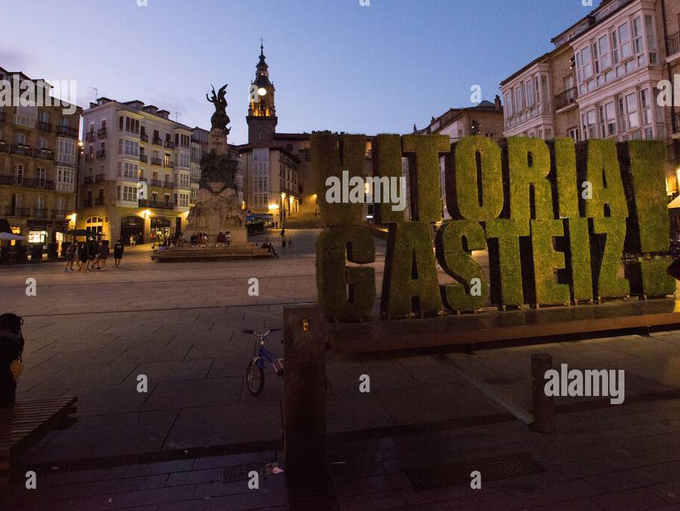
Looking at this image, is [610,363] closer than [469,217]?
Yes

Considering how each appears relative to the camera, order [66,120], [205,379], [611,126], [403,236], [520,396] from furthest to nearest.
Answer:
[66,120] > [611,126] > [403,236] > [205,379] > [520,396]

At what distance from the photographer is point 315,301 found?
41.2 feet

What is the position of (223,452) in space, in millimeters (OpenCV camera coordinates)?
(-1064, 1816, 4215)

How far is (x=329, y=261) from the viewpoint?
813cm

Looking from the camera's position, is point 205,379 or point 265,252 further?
point 265,252

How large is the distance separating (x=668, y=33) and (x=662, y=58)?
145 cm

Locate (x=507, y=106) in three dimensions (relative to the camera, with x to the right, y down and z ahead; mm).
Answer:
(15603, -13800, 37981)

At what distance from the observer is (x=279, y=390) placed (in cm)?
589

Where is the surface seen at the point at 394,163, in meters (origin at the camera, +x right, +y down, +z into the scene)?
(1.12, -1.86, 8.50)

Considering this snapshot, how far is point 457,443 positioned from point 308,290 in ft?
36.3

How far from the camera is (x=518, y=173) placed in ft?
29.4

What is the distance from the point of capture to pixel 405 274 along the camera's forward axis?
8457 mm

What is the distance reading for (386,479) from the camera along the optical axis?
11.9 feet

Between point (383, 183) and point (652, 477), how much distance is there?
6052 mm

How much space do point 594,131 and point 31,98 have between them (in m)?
53.1

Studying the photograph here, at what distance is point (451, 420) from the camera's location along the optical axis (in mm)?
4720

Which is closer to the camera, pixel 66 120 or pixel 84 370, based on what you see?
pixel 84 370

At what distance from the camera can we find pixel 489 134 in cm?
5370

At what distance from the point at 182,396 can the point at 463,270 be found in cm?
555

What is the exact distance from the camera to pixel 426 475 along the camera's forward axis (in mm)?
3646

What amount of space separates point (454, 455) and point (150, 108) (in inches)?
2661

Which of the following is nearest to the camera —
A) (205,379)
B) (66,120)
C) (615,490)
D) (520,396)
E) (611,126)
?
(615,490)
